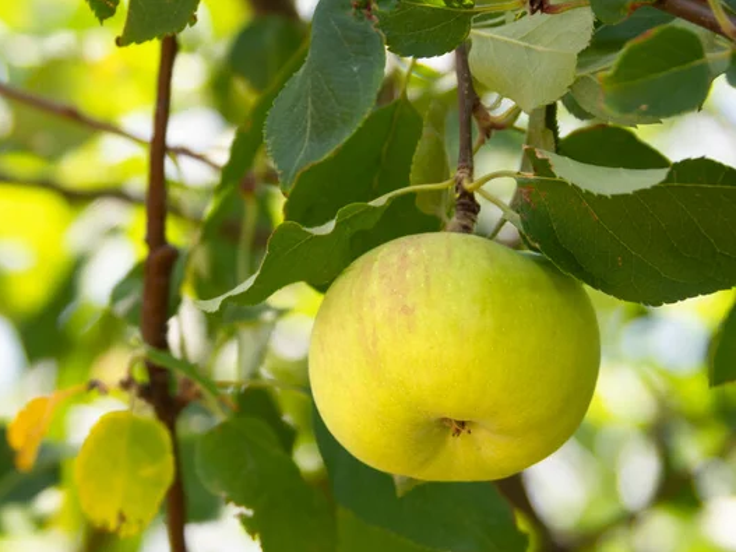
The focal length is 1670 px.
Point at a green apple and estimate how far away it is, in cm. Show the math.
Location: (454, 358)
Edge pixels: (309, 358), (597, 358)
Size in the image = 597 - 309 = 288 px
Real size ≈ 7.1 cm
Depth = focal length · real size / size in the image = 1670 · 7.1 / 288 = 41.2 cm
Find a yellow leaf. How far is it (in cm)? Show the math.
Location: (124, 471)
Edge pixels: (112, 530), (134, 415)
Size in the image = √((134 - 112)² + (530 - 415)²) = 117 px
Real size ≈ 3.5 cm
Depth = focal length · real size / size in the image = 1670 · 3.5 / 117 = 50.0 cm
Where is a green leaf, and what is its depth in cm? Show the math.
Location: (426, 509)
Edge pixels: (323, 459), (524, 551)
Size in the image = √((524 - 323)² + (551 - 459)²) = 221 px
Real size ≈ 6.9 cm
Depth = focal length · real size / size in the image = 1670 · 6.9 / 221 = 52.1 cm
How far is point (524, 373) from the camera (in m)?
0.404
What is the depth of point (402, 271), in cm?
41.1
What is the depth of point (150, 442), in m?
0.505
